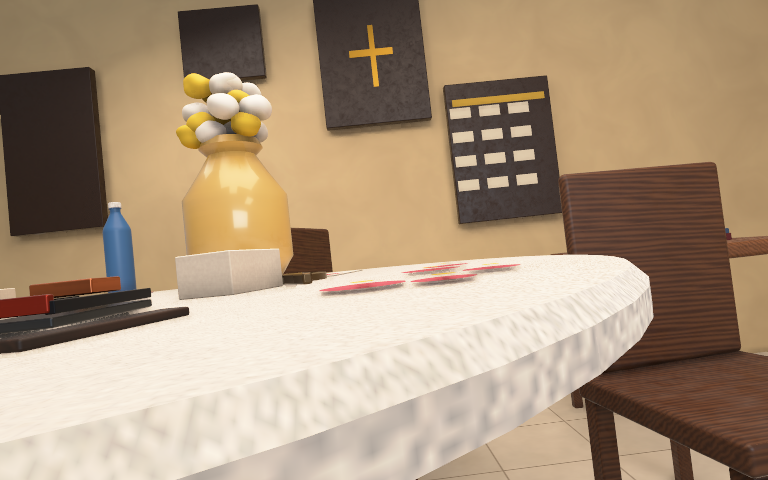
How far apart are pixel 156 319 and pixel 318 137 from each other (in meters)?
2.544

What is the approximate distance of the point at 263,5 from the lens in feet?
9.189

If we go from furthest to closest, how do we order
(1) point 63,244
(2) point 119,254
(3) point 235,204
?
(1) point 63,244 → (2) point 119,254 → (3) point 235,204

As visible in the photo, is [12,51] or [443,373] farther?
[12,51]

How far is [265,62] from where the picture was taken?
9.146 feet

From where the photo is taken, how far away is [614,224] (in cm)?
111.2

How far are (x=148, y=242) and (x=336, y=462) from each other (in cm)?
292.9

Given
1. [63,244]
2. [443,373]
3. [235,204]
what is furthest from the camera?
[63,244]

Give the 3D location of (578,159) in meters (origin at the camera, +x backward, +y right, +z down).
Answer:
(-2.825, 1.156, -0.478)

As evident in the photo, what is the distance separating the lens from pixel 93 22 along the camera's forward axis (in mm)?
2764

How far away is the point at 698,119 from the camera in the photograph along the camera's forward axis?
2.859 m

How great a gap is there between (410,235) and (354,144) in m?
0.626

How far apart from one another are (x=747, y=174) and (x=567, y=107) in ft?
3.801

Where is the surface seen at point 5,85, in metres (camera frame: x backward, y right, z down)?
(-2.664, -2.120, -0.865)

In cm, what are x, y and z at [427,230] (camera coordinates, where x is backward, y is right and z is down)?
(-277.9, 25.4, -5.6)

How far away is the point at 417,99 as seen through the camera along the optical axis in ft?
8.980

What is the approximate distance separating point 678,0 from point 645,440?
2586 mm

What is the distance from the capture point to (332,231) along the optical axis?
2.761m

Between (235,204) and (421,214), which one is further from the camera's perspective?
(421,214)

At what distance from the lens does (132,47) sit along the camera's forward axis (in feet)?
9.074

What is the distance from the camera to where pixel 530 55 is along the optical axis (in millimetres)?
2841

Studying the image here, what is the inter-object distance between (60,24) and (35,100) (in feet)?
1.583

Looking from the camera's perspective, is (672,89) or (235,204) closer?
(235,204)
